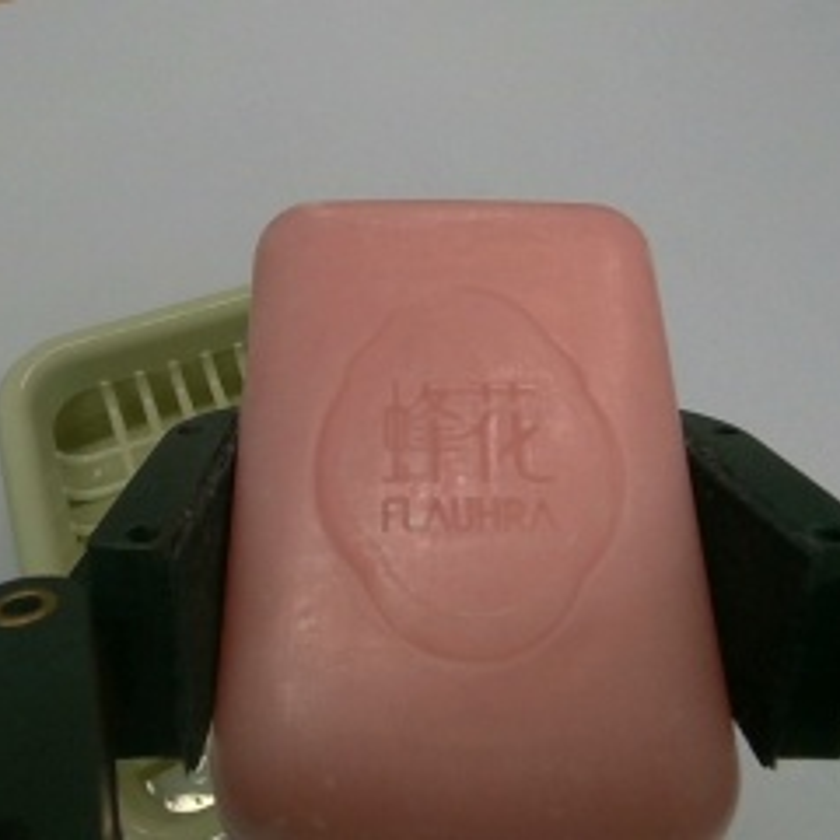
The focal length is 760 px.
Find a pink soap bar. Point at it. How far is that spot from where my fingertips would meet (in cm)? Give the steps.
Where the fingertips would meet: pixel (432, 470), depth ≈ 11.4 cm
Pink soap bar: pixel (474, 673), depth ≈ 6.9 cm
Ahead = object depth - fingertip depth = 6.9 - 11.4 = -4.5 cm
Right of the fingertips ≈ 0.0 cm
Down from the fingertips ≈ 1.6 cm
Distance = √(ahead² + right² + down²) = √((-4.5)² + 0.0² + 1.6²) = 4.8 cm
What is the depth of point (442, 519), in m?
0.074
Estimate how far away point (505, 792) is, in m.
0.066
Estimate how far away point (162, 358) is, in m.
0.196
